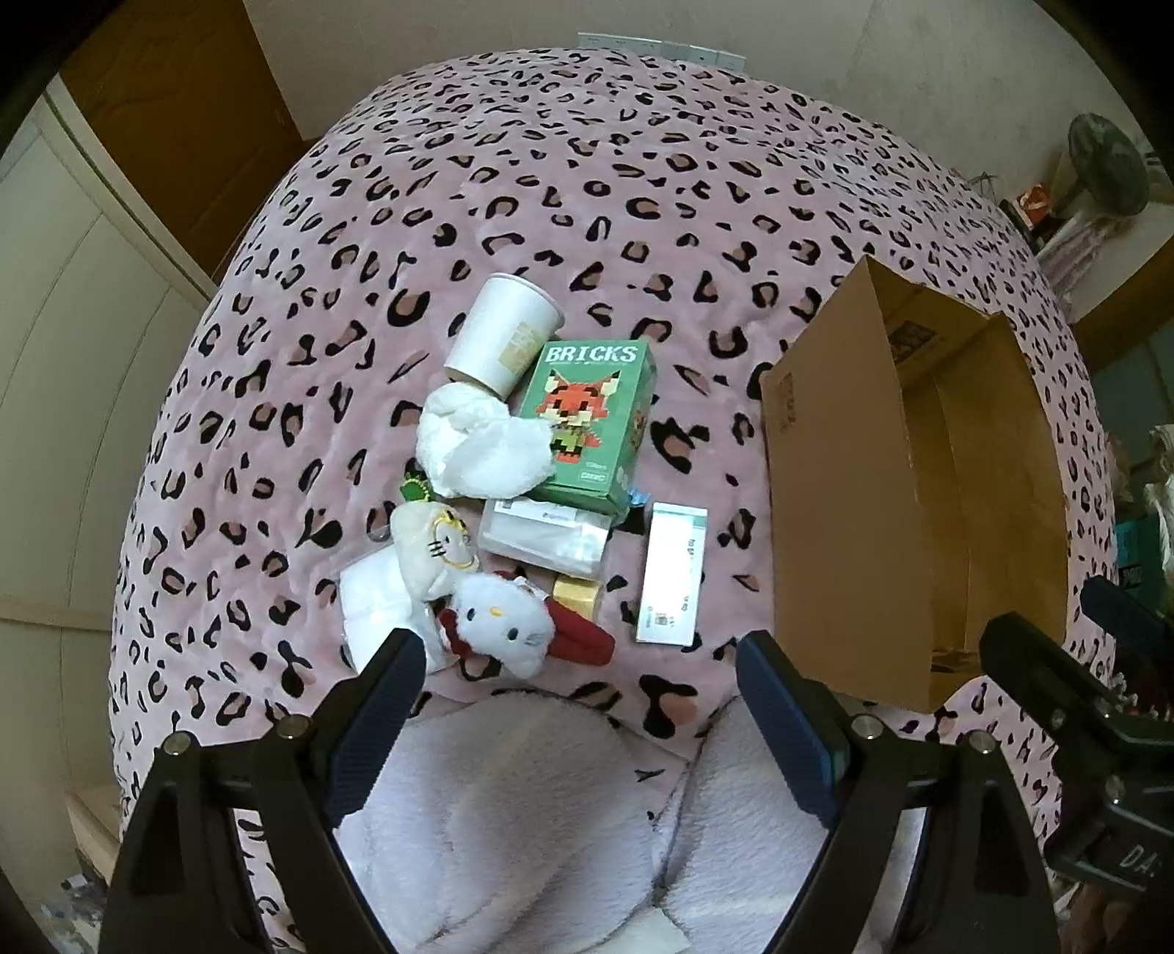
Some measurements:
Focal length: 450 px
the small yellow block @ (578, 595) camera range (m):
0.297
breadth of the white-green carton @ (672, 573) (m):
0.038
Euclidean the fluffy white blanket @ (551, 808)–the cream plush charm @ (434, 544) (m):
0.177
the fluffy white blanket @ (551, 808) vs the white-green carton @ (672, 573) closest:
fluffy white blanket
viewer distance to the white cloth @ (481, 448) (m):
0.268
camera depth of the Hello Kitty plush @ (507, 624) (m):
0.267
